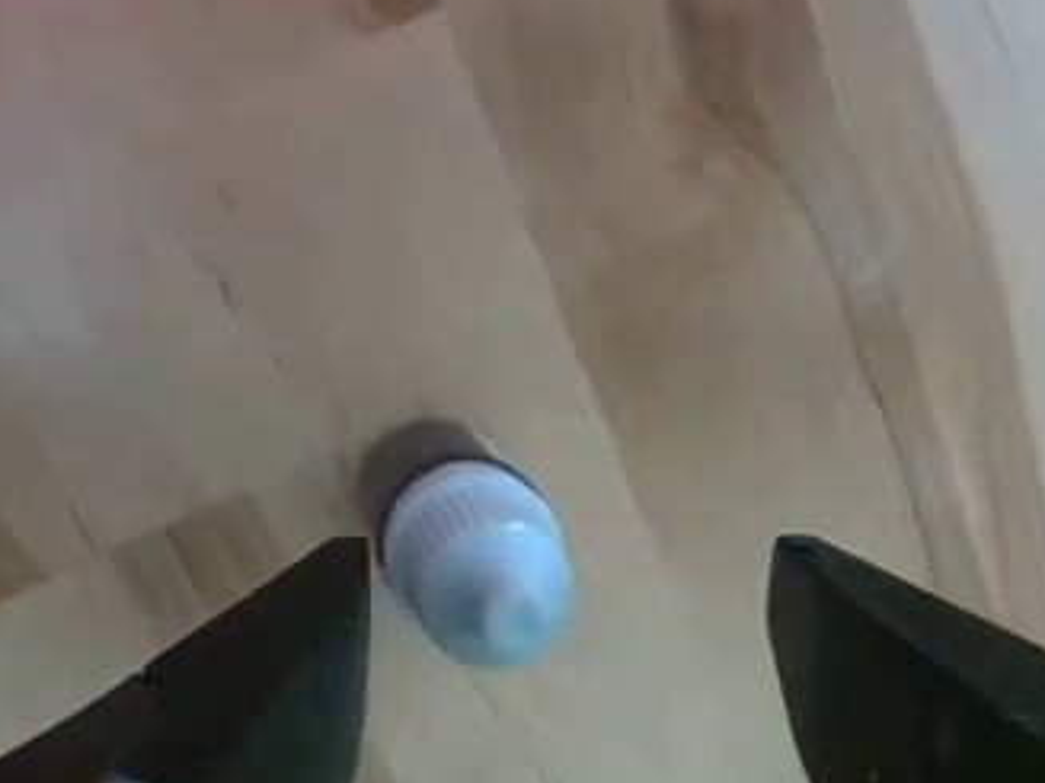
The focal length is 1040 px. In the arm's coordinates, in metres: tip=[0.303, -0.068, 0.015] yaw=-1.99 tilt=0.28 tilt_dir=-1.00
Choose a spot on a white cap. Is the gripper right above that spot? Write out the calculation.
White cap: at (480, 580)
Going straight down, the gripper lands at: (542, 540)
Gap right in the image ≈ -0.011 m
Gap up in the image ≈ 0.004 m
Image right, in the arm's axes = (cos(yaw), sin(yaw)) = (cos(-1.99), sin(-1.99)) = (-0.407, -0.913)
Image up, in the arm's axes = (-sin(yaw), cos(yaw)) = (0.913, -0.407)
Move = gap right × image right + gap up × image up = -0.011 × (-0.407, -0.913) + 0.004 × (0.913, -0.407) = (0.008, 0.008) m
Target = tip + move = (0.303, -0.068) + (0.008, 0.008) = (0.311, -0.060) m
Length of the move = √(0.008² + 0.008²) = 0.011 m
Lined up (within 0.02 m)? 0.011 < 0.02, so yes
